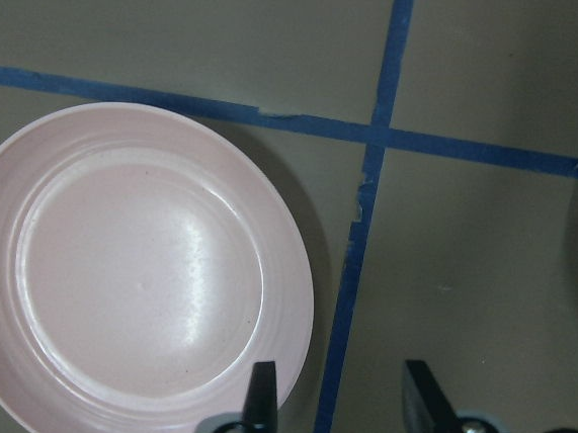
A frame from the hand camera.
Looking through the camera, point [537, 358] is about 25 cm away.
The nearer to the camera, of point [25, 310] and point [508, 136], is point [508, 136].
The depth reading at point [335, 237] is 25 cm.
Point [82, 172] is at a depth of 26 cm.
